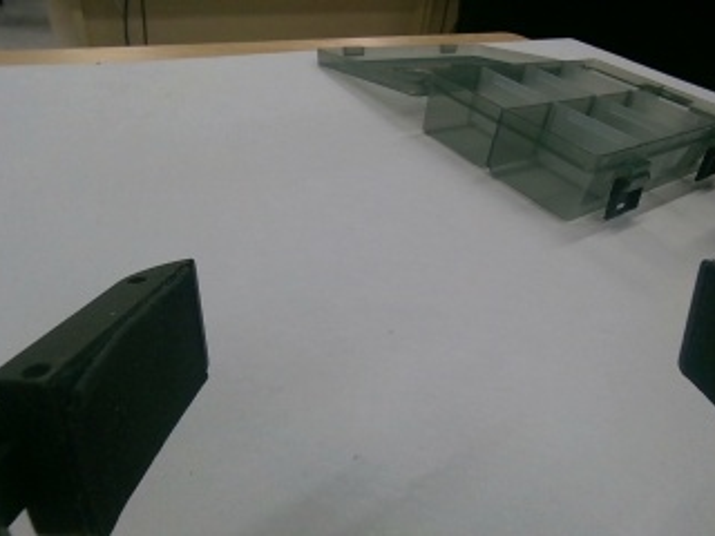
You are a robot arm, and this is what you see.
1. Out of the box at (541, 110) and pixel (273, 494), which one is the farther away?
the box at (541, 110)
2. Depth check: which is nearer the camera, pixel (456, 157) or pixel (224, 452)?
pixel (224, 452)
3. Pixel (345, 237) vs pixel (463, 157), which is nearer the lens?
pixel (345, 237)
